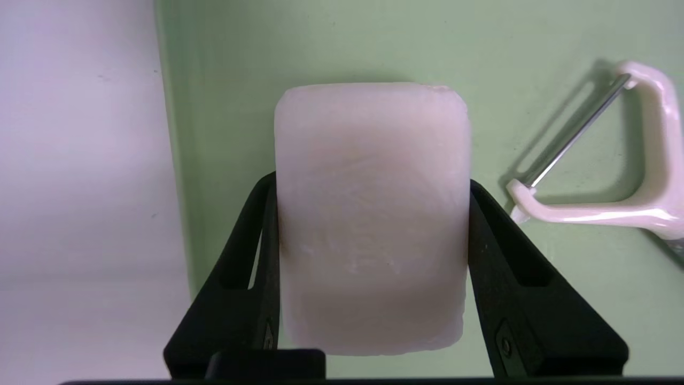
Q1. Planning a pinch grasp: is the white soap bar narrower than the 4 inches finger gap? Write 1 for yes and 0 for no.
A1. 1

Q2. camera to the white soap bar distance pls
I need it in inches.
A2. 4.2 inches.

Q3. Give me a length estimate for the white soap bar. I need it in inches.
A3. 3.5 inches.

